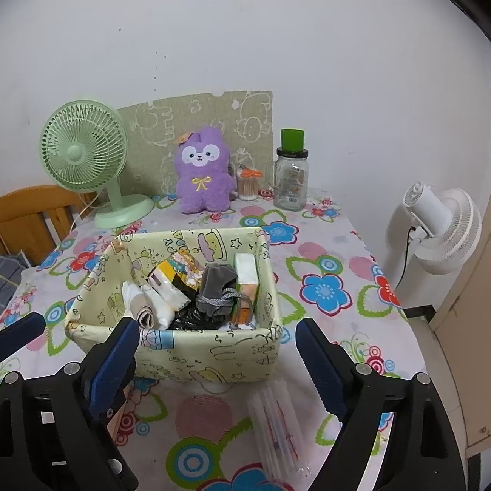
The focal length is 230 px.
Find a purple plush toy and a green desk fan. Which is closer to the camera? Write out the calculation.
Purple plush toy: pixel (206, 172), depth ≈ 50.6 cm
Green desk fan: pixel (87, 158), depth ≈ 38.9 cm
Compare the depths: 38.9 < 50.6
Closer: green desk fan
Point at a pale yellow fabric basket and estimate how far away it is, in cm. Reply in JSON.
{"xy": [211, 357], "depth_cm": 18.1}
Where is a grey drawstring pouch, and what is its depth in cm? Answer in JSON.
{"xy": [217, 281], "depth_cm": 22.7}
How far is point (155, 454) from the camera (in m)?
0.160
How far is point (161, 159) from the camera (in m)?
0.608
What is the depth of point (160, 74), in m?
0.454
